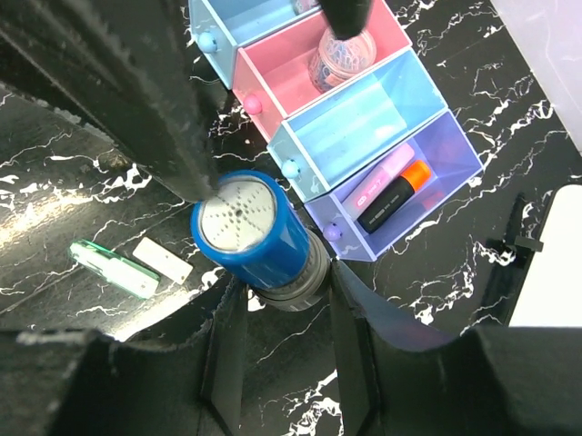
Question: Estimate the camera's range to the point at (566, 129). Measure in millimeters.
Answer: 507 millimeters

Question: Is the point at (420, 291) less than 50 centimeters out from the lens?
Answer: Yep

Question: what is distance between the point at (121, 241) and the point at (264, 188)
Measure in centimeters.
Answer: 29.1 centimeters

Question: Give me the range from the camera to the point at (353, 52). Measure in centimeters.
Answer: 36.3 centimeters

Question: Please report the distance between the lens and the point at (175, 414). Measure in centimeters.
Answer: 6.0 centimeters

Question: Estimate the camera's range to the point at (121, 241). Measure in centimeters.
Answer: 34.1 centimeters

